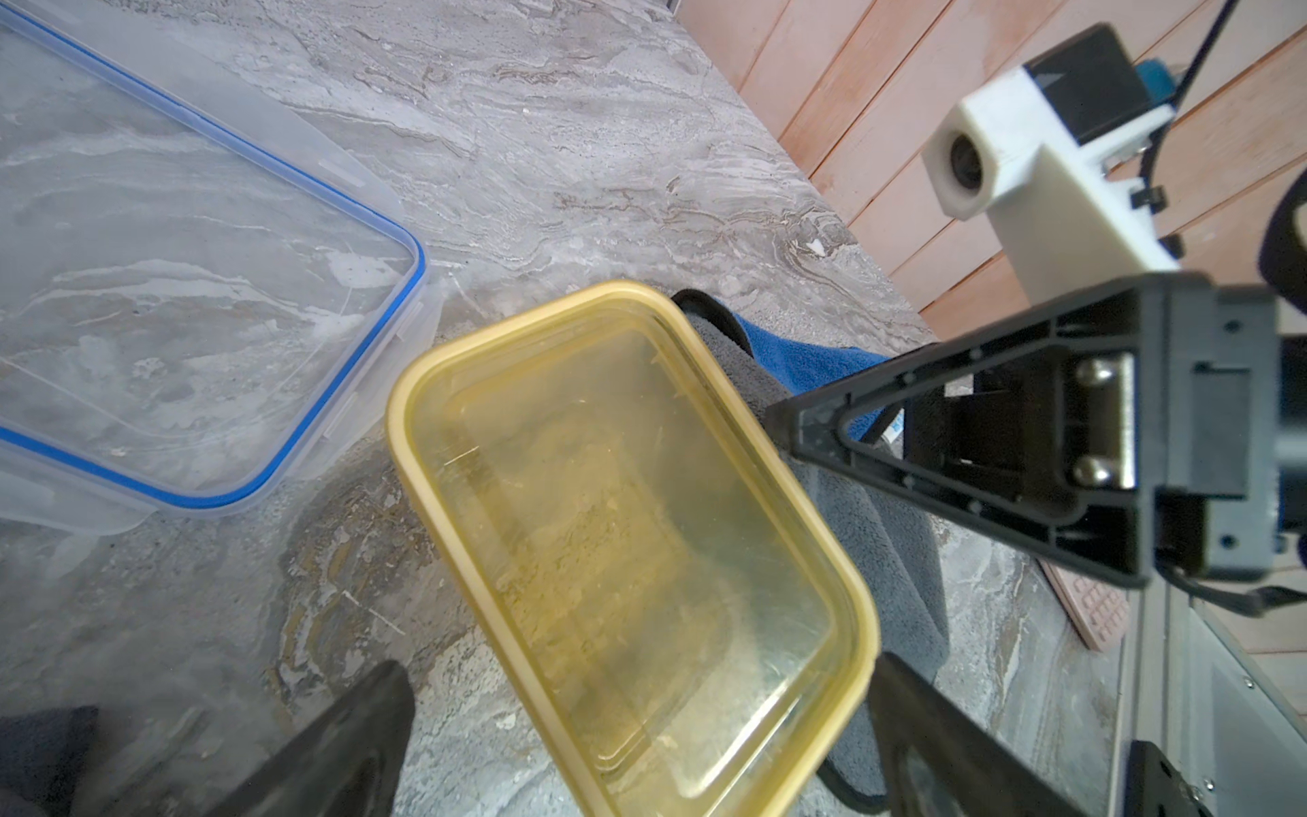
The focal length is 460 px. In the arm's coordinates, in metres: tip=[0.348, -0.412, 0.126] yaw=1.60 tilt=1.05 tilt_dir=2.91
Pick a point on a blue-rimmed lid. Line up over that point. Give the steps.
Blue-rimmed lid: at (206, 284)
Where the gripper would land: (532, 689)
Error right in the picture ~ -0.155 m
Error up in the picture ~ 0.140 m
Picture right, in the arm's axes = (cos(yaw), sin(yaw)) = (cos(1.60), sin(1.60)) = (-0.029, 1.000)
Picture up, in the arm's axes = (-sin(yaw), cos(yaw)) = (-1.000, -0.029)
Move = error right * picture right + error up * picture up = -0.155 * (-0.029, 1.000) + 0.140 * (-1.000, -0.029) = (-0.136, -0.159) m
New position = tip + move = (0.348, -0.412) + (-0.136, -0.159) = (0.212, -0.571) m
Distance to move = sqrt((-0.136)**2 + (-0.159)**2) = 0.209 m
Lined up before moving (within 0.02 m)? 0.209 >= 0.02, so no
